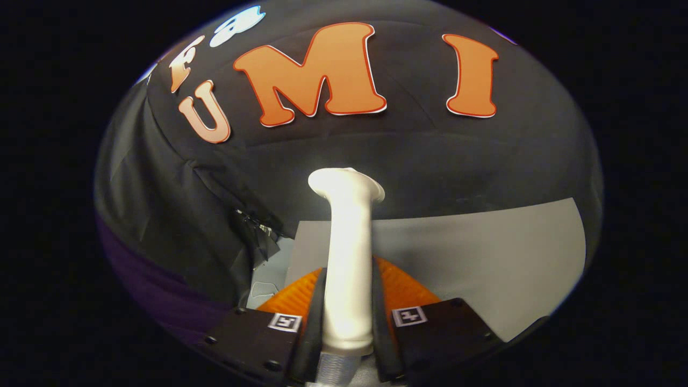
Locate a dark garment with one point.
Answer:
[177,236]

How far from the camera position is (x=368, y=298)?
89 millimetres

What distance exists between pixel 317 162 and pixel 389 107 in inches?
11.55

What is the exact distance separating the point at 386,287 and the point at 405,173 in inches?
19.06

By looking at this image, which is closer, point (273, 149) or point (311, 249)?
point (311, 249)

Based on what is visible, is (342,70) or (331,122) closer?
(342,70)

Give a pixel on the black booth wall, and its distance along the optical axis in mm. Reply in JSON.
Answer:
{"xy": [430, 160], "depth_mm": 470}

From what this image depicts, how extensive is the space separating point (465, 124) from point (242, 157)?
740 mm

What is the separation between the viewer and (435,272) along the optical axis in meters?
0.151

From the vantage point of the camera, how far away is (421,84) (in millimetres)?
290

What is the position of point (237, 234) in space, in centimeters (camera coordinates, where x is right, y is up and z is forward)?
(-53.6, -18.9, 71.4)

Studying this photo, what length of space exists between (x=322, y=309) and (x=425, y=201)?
0.620 metres

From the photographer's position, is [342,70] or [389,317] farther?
[342,70]

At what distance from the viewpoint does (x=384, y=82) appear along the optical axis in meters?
0.306

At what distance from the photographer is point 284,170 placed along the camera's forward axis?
1.928ft

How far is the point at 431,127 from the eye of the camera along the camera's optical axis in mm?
383

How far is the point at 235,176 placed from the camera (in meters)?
0.666

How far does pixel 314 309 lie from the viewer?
75mm

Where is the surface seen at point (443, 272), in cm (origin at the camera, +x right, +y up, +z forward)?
(9.8, -8.5, 14.9)

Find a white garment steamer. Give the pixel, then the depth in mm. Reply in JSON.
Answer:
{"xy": [348, 253], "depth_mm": 112}
